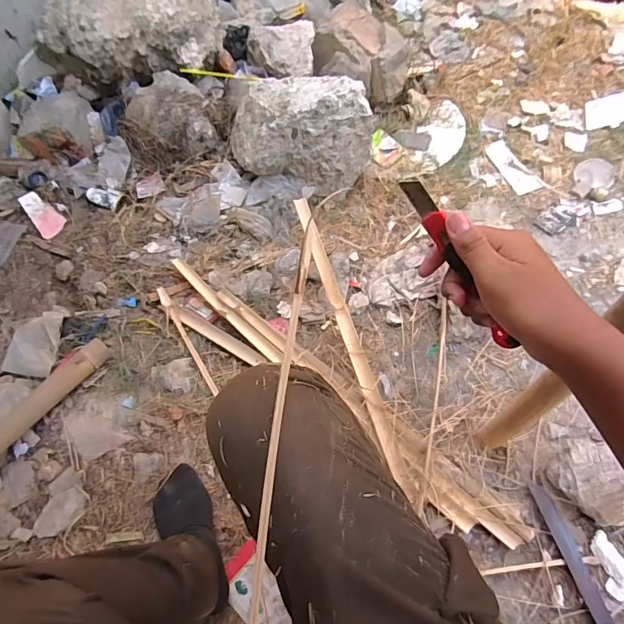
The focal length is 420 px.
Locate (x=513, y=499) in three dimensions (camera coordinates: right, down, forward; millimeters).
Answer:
(355, 333, 716)

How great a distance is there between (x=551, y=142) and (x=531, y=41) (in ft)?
1.35

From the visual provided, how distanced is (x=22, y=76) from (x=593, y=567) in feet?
5.72

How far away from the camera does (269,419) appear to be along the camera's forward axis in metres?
0.36

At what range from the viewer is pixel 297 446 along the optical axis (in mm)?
353

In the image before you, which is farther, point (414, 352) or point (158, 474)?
point (414, 352)

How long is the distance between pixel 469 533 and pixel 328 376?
0.37 m

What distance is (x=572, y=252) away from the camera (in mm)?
1046

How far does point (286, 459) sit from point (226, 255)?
775 millimetres

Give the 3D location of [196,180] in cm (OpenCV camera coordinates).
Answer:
(-30.1, -33.0, 114.8)

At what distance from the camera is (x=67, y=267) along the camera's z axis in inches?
40.21

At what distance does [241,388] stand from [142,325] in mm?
619

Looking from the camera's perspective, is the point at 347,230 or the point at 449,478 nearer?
the point at 449,478

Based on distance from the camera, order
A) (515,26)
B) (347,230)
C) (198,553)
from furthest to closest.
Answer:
(515,26) → (347,230) → (198,553)

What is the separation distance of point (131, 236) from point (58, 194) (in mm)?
246

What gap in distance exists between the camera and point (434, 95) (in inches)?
51.20

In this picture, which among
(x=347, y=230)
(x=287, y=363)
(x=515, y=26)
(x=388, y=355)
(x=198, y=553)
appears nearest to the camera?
(x=287, y=363)

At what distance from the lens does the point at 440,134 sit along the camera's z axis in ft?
4.05

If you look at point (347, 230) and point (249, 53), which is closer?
point (347, 230)

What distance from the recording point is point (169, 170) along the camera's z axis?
3.802 ft

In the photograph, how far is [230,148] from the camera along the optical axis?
1174mm

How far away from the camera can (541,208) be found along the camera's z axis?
3.645 feet

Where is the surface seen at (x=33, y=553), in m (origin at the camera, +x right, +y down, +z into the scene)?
(-0.484, 0.420, 0.679)
